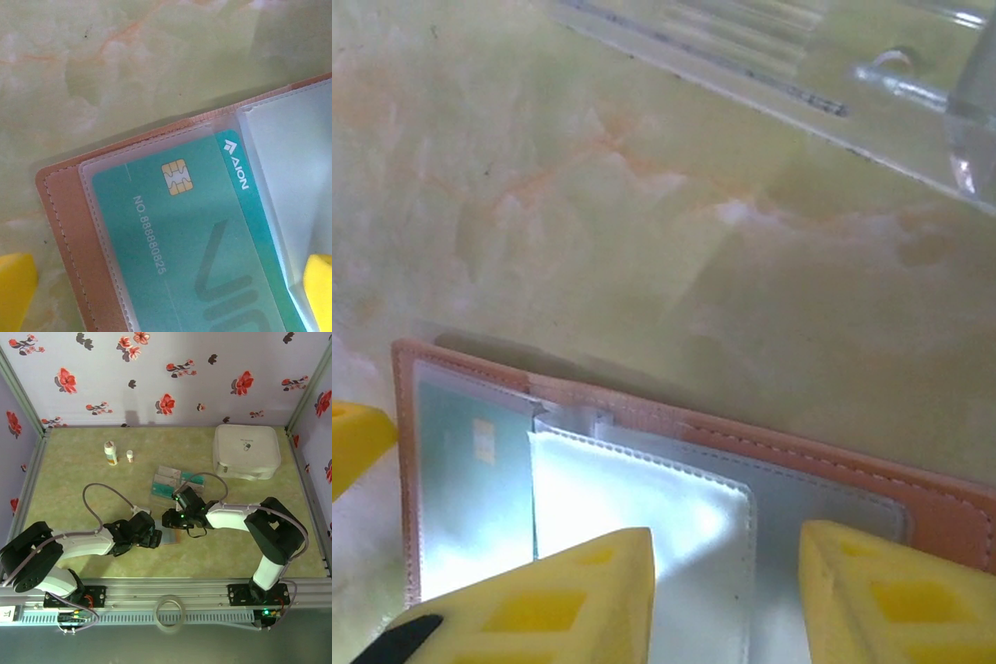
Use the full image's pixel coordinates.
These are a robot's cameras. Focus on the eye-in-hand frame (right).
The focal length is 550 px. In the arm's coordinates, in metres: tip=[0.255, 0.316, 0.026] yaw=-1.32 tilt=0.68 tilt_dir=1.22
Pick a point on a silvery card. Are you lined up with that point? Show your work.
Silvery card: at (635, 488)
Going straight down, the gripper lands at: (754, 529)
Gap right in the picture ≈ -0.027 m
Gap up in the picture ≈ 0.004 m
Picture right, in the arm's axes = (cos(yaw), sin(yaw)) = (cos(-1.32), sin(-1.32)) = (0.248, -0.969)
Picture up, in the arm's axes = (-sin(yaw), cos(yaw)) = (0.969, 0.248)
Move = gap right × picture right + gap up × picture up = -0.027 × (0.248, -0.969) + 0.004 × (0.969, 0.248) = (-0.003, 0.027) m
New position = tip + move = (0.255, 0.316) + (-0.003, 0.027) = (0.252, 0.343) m
Length of the move = √((-0.003)² + 0.027²) = 0.027 m
Lined up (within 0.02 m)? 0.027 ≥ 0.02, so no
